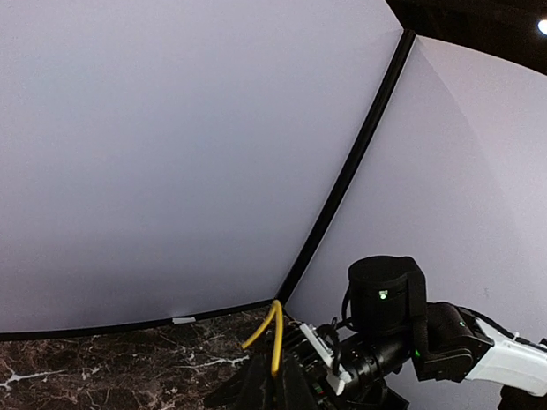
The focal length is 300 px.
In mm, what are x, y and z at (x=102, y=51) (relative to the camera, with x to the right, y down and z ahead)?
(-239, -217, 342)

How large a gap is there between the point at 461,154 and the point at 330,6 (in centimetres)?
47.0

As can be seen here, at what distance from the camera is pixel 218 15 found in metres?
0.423

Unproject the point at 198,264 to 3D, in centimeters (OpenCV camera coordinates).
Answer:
(-17.4, 13.6, 67.6)

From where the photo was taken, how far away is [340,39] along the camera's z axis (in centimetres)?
61.5

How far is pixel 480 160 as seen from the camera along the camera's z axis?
2.022 ft

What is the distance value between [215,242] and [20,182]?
43.4 centimetres

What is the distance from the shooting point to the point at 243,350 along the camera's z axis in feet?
2.238

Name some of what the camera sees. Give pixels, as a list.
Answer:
- yellow cable (278, 334)

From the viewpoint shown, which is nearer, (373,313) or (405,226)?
(373,313)

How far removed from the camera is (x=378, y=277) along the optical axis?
25.2 centimetres

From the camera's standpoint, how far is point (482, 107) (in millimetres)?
610

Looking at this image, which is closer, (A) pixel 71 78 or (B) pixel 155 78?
(A) pixel 71 78

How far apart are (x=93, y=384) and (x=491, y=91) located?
1.086 metres

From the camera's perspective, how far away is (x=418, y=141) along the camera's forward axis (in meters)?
0.734

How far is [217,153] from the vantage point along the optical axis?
569mm

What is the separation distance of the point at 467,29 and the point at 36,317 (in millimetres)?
3592

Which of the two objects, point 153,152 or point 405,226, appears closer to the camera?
point 153,152
